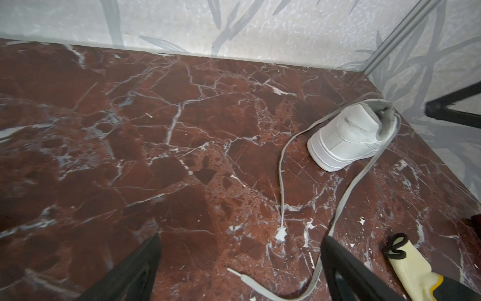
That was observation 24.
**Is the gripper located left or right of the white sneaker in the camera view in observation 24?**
left

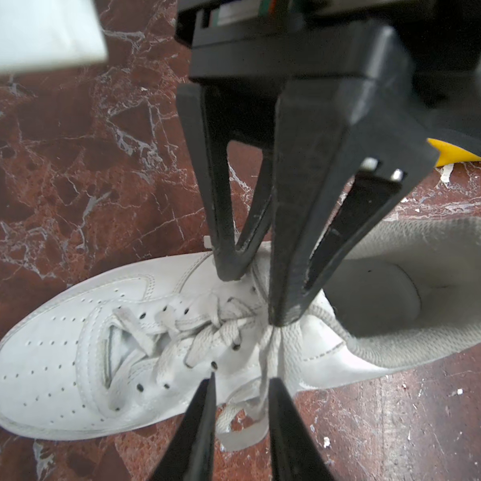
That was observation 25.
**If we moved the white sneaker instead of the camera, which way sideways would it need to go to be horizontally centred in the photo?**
right

